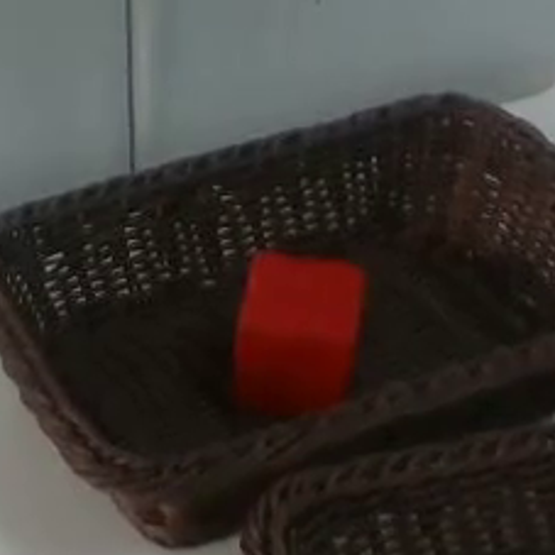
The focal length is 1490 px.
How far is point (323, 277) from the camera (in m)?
0.634
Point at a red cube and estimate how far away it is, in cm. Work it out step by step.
Position in the image: (297, 331)
Opposite edges: (238, 329), (355, 343)
Size in the image = √((355 - 238)² + (343 - 329)²) = 118 px
True size ≈ 4.7 cm
Distance = focal length × true size / size in the image = 1490 × 4.7 / 118 = 59.3 cm
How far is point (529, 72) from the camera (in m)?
0.906
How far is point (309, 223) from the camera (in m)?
0.730
